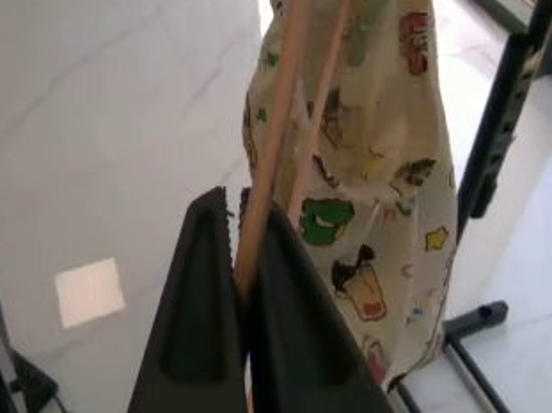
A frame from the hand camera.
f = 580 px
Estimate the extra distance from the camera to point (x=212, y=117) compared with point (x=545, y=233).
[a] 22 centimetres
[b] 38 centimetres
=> [a]
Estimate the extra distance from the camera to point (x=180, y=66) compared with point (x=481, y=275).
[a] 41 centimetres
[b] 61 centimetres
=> [a]
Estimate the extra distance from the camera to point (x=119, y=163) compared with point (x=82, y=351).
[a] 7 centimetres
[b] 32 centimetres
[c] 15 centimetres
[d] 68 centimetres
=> [b]
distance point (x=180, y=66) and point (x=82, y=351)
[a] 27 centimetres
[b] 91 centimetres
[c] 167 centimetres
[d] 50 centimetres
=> [b]
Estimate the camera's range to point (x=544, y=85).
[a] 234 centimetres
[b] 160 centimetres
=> [b]
